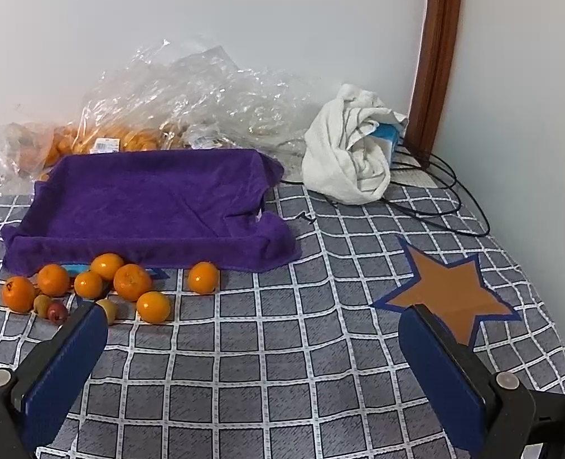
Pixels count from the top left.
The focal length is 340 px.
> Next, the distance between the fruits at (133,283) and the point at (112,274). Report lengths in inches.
around 1.4 inches
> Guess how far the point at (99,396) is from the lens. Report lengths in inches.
around 10.1 inches
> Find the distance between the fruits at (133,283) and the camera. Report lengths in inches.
around 13.1 inches
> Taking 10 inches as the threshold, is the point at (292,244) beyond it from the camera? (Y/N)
Y
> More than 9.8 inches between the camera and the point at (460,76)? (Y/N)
Y
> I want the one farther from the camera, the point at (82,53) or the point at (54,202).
the point at (82,53)
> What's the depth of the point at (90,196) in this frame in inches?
around 18.3 inches
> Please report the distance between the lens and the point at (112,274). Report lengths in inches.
around 13.7 inches
